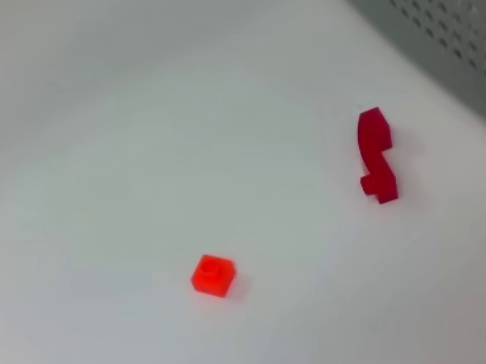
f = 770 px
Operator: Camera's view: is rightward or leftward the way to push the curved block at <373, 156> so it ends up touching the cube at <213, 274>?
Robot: Leftward
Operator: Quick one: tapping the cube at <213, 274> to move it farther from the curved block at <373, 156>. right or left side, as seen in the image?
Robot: Right
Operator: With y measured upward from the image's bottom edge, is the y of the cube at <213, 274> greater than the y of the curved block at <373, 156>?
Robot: No
